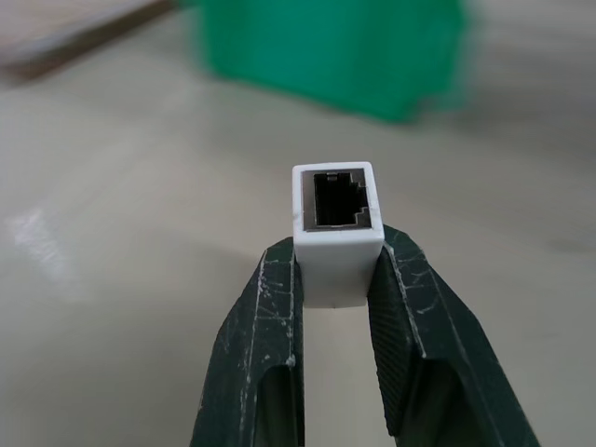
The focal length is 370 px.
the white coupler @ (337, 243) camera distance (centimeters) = 7.7
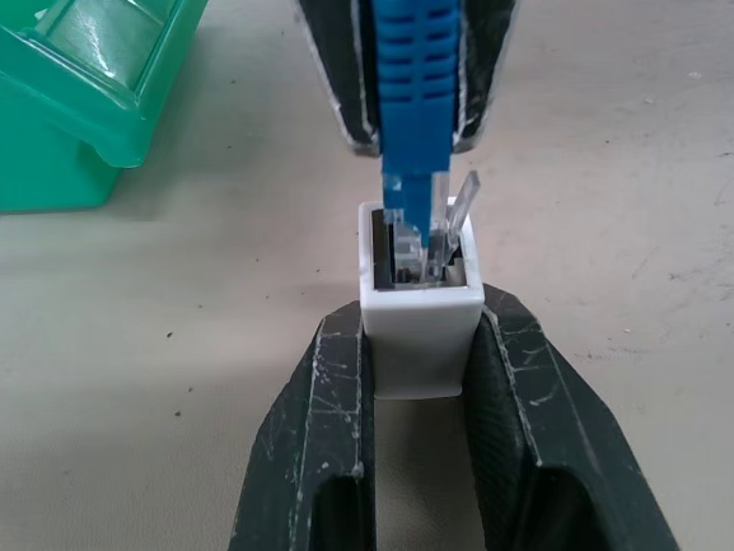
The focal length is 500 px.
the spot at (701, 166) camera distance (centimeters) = 12.1
